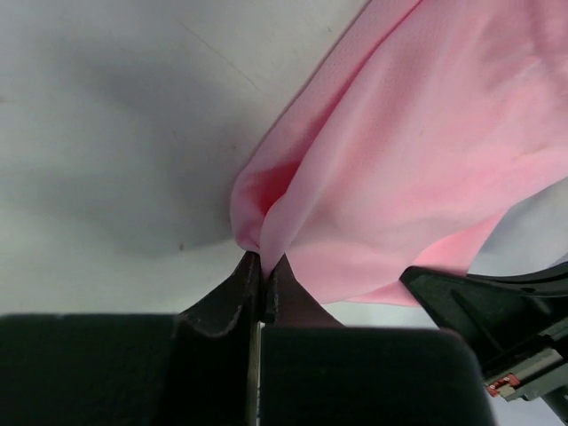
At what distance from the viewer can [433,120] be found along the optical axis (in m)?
0.148

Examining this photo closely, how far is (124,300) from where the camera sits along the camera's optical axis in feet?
0.500

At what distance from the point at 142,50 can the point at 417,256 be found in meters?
0.208

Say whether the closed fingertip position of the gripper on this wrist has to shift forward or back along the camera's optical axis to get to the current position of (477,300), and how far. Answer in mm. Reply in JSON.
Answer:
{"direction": "forward", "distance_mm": 93}

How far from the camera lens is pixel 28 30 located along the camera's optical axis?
0.075m

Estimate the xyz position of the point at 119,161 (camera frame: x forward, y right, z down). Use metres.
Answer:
(0.106, -0.050, -0.016)

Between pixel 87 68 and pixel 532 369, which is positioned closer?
pixel 87 68

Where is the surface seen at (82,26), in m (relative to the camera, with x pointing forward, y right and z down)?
(0.079, -0.046, -0.043)

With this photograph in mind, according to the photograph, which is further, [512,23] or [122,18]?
[512,23]

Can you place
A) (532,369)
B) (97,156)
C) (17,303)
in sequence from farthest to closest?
(532,369), (17,303), (97,156)

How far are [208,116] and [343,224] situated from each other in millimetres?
85

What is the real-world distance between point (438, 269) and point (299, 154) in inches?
6.73

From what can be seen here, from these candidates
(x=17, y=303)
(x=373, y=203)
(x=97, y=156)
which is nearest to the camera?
(x=97, y=156)

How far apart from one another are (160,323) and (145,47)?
3.13 inches

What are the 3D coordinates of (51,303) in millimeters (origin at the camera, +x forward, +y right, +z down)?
(134, -90, 35)

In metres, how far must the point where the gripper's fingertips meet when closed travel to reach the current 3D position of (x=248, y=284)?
0.049

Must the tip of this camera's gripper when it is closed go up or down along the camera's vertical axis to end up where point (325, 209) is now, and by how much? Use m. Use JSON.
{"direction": "up", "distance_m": 0.020}

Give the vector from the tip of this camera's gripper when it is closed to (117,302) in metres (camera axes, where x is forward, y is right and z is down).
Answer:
(0.001, -0.066, 0.020)

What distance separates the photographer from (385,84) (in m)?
0.126

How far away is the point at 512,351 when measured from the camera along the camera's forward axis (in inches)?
8.85

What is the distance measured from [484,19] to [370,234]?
0.331 feet

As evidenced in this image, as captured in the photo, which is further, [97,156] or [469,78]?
[469,78]

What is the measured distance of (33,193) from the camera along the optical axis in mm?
101

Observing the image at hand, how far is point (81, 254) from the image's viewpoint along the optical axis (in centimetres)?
12.4

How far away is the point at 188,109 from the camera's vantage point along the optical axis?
10.5 cm

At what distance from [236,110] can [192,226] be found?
0.052 m

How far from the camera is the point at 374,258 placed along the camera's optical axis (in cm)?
20.4
